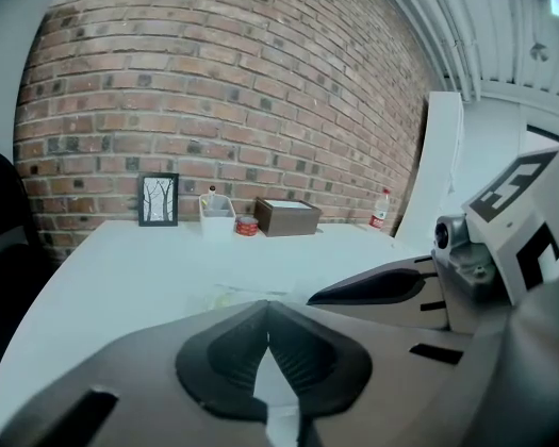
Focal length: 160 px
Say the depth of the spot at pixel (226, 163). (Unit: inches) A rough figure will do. about 18 in
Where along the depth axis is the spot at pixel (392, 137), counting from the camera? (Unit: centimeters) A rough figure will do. about 82 cm
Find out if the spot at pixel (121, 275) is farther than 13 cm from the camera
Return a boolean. true
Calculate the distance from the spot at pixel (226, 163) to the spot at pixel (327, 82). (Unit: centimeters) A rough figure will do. about 51 cm
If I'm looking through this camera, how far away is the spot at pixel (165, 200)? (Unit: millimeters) about 386 mm
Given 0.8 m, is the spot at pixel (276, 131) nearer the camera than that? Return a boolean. true
